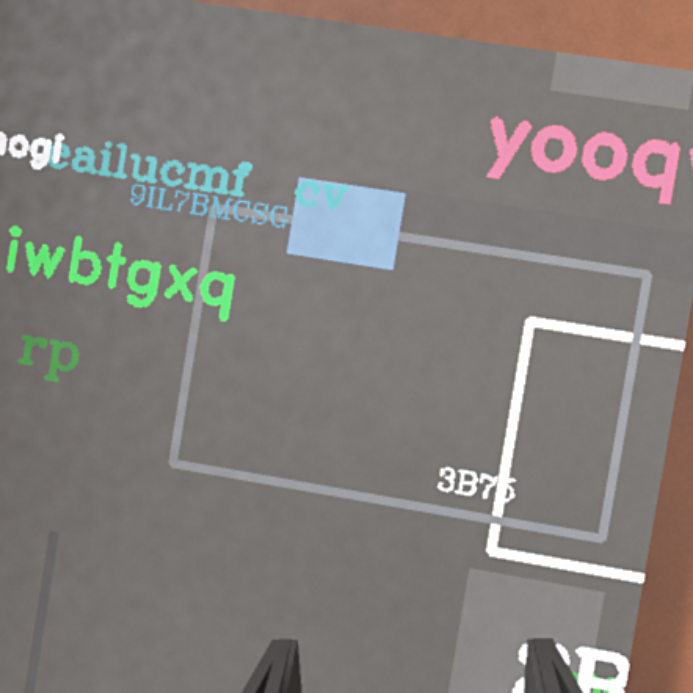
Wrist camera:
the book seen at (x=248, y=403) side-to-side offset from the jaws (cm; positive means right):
-3
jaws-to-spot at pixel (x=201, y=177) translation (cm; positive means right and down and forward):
[-4, -6, 7]
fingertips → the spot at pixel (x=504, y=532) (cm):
5
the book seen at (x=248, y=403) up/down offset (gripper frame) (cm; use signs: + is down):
-2
